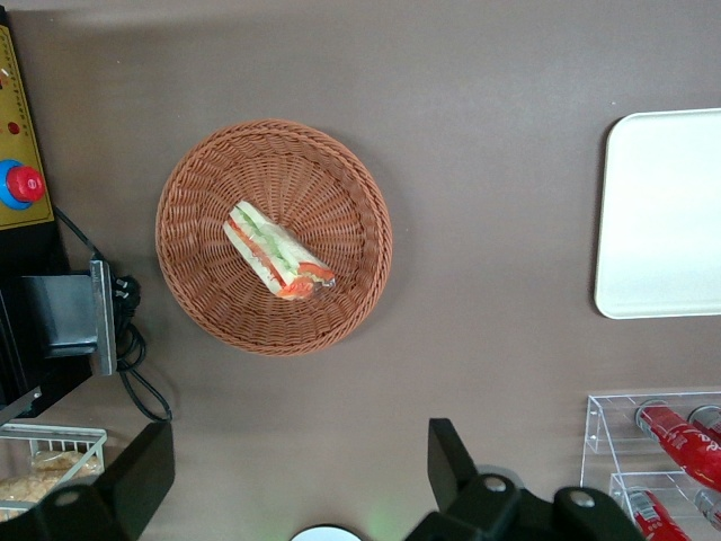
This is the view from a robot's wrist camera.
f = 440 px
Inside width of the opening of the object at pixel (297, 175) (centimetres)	27.4
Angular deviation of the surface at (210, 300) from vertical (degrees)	38
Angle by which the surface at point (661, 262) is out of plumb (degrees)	89
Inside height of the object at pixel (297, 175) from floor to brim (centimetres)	4.3
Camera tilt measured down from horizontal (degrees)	76
